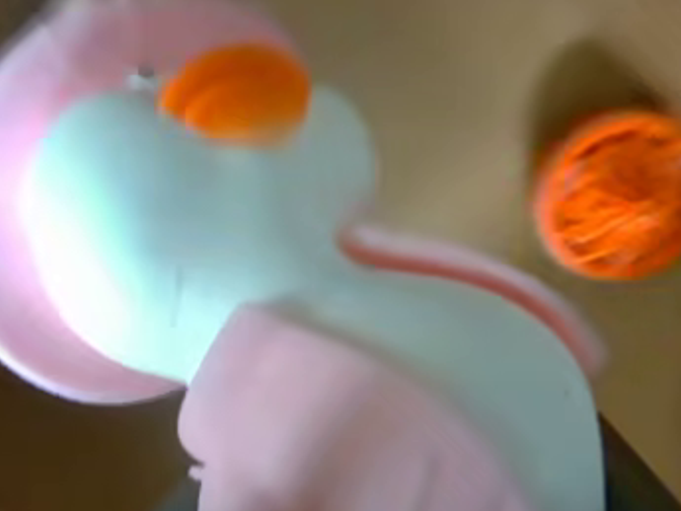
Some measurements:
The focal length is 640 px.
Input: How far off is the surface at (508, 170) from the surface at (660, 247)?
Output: around 51 mm
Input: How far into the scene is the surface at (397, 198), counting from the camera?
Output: around 209 mm
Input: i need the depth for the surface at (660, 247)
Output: around 186 mm
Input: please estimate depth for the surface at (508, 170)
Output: around 204 mm
